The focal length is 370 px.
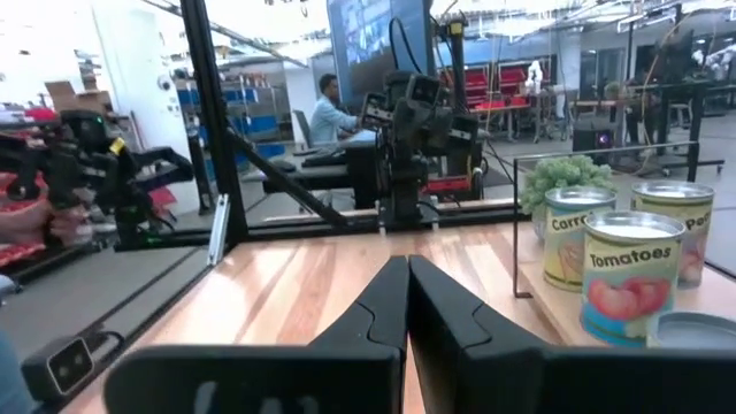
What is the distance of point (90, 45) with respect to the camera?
3580mm

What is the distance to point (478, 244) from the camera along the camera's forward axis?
66.2 centimetres

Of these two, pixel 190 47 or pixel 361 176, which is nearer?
pixel 190 47

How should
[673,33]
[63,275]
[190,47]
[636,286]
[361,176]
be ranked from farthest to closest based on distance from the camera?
1. [673,33]
2. [63,275]
3. [361,176]
4. [190,47]
5. [636,286]

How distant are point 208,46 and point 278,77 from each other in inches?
164.14

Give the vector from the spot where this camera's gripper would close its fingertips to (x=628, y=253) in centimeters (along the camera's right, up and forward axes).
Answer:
(18.8, -1.5, 17.7)

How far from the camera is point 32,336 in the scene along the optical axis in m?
2.019

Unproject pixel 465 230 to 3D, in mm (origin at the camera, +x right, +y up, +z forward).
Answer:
(184, -41, 742)

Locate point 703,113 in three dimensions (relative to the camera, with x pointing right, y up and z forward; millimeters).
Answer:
(3506, 1025, 3904)

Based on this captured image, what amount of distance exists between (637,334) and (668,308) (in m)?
0.032

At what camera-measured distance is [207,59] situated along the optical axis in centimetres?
68.8

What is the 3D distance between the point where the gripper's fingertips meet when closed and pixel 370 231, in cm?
67.0

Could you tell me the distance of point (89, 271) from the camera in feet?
9.523

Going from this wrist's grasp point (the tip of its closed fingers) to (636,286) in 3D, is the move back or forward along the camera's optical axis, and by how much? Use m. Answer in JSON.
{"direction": "forward", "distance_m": 0.181}

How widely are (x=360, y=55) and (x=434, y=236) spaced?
0.815m

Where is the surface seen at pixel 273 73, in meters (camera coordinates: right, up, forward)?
(-1.213, 1.669, 4.532)

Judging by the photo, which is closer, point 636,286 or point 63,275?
point 636,286

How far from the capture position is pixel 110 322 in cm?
50.8

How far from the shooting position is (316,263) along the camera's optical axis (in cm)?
65.6

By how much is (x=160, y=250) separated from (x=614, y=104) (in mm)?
4959

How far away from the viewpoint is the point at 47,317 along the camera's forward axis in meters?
2.213

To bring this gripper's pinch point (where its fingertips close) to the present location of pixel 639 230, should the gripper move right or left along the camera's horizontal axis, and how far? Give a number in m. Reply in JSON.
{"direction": "right", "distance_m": 0.205}

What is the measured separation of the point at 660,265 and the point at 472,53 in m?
4.593

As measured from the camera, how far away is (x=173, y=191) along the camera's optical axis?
3.910 m

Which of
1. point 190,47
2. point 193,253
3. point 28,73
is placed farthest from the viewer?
point 28,73

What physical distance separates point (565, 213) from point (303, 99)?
15.131ft

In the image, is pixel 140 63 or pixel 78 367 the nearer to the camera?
pixel 78 367
